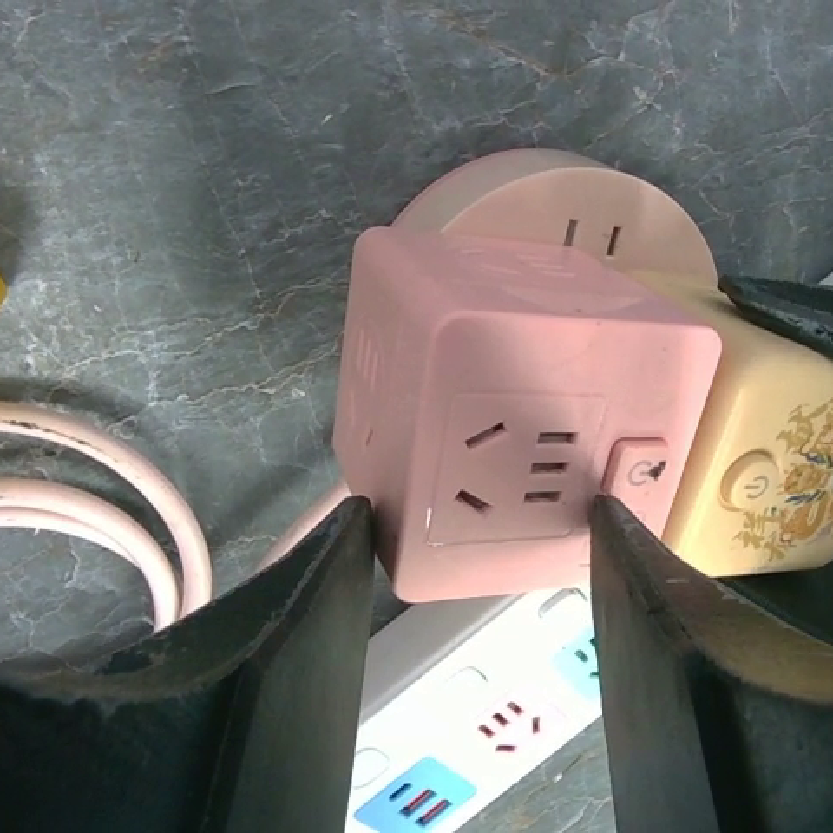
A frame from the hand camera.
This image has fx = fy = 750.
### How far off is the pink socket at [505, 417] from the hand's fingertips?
Approximately 2.7 centimetres.

